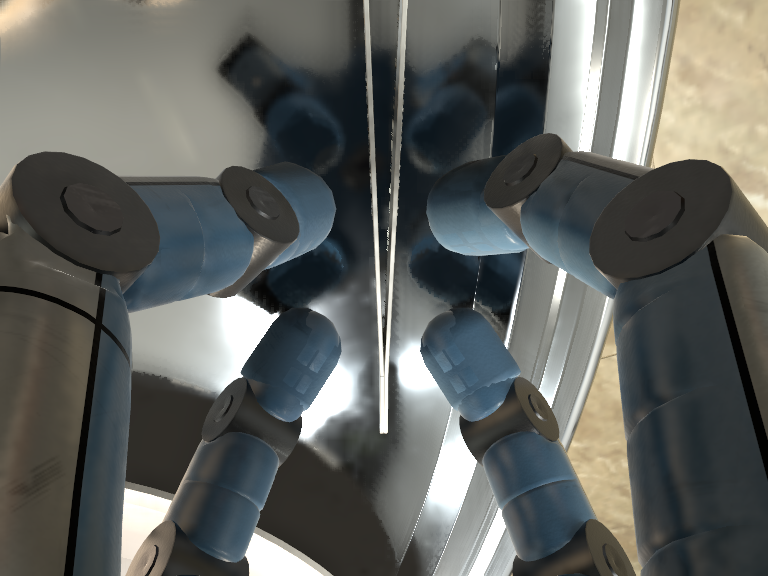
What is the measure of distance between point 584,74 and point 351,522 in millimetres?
151

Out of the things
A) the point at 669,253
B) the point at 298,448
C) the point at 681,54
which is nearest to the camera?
the point at 669,253

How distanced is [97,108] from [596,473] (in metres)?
1.240

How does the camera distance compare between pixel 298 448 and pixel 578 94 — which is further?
pixel 298 448

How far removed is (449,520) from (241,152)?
133 mm

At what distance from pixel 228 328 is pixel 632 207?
12.0 centimetres

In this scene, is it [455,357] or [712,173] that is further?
[455,357]

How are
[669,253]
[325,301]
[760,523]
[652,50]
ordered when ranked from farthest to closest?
[325,301] → [652,50] → [669,253] → [760,523]

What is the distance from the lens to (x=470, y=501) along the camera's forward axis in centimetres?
19.9

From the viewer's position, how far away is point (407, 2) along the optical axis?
12.6 cm

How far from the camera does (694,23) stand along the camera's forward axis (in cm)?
84.4

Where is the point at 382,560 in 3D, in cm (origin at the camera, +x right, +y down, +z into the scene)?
(-0.1, 9.3, 21.4)

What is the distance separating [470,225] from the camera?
4.48 inches

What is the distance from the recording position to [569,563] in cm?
11.7

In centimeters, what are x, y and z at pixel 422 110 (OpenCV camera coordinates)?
(0.9, -4.1, 14.5)

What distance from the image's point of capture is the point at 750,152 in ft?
3.049

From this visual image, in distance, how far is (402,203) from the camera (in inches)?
6.11

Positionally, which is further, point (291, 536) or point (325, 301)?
point (291, 536)

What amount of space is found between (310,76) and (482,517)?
0.474 ft

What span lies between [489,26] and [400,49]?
0.023 m

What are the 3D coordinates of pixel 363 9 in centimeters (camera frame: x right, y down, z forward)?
(-0.4, -6.0, 13.5)

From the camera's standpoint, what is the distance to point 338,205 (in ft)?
0.508

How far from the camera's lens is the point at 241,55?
138 mm
